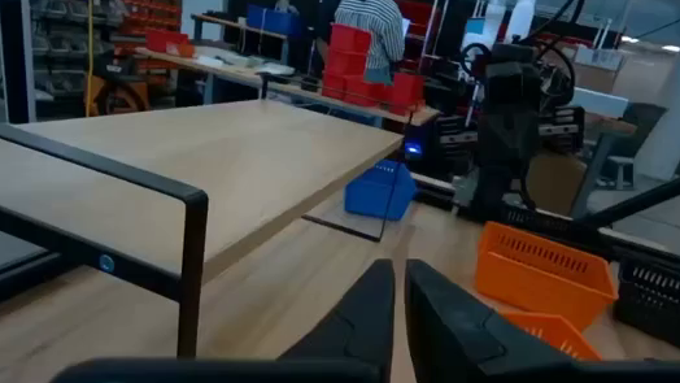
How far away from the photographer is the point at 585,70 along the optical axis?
94.77 inches

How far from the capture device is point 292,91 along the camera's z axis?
2.454 m

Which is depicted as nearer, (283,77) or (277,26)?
(283,77)

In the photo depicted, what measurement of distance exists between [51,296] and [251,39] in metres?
5.248

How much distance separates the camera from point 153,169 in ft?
0.852

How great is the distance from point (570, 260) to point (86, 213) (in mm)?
529

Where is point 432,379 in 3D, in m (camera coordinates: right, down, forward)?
(0.018, 0.036, 0.078)

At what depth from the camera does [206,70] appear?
2620mm

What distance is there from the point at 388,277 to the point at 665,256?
0.827 meters

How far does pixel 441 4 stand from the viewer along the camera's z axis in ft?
15.116

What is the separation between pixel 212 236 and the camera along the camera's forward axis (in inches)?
7.62

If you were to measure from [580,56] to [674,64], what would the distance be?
2957 mm

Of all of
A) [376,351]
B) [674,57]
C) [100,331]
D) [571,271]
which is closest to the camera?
[376,351]

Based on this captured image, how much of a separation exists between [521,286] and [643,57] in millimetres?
5335

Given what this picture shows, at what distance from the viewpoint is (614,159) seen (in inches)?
134.24

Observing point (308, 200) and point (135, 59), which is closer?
point (308, 200)

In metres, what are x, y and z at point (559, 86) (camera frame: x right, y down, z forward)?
(0.426, -0.203, 0.793)

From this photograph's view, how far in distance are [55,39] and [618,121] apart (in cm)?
427.5

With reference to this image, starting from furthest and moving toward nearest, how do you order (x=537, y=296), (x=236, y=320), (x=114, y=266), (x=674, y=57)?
(x=674, y=57), (x=537, y=296), (x=236, y=320), (x=114, y=266)

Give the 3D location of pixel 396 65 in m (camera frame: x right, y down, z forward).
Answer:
(0.444, -0.978, 3.293)

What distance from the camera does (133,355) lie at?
1.011ft

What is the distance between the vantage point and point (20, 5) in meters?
3.119

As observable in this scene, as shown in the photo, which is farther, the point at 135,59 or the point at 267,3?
the point at 267,3
